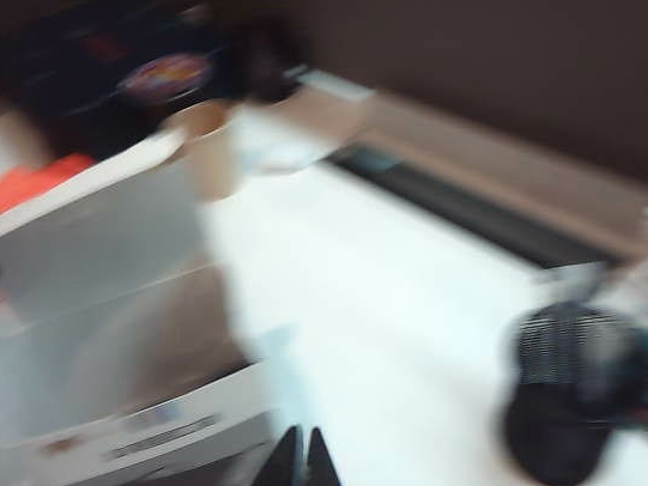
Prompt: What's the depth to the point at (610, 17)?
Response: 46.3 centimeters.

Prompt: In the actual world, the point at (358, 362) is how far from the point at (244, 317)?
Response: 12.3 centimeters.

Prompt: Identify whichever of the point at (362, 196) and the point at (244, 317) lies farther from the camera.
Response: The point at (362, 196).

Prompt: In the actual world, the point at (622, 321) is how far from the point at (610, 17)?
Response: 27.6 centimeters.

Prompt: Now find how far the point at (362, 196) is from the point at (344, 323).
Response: 18.4 centimeters.

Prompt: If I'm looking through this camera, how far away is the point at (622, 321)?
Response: 36.2 centimeters.

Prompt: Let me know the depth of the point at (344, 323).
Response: 50.6 centimeters.

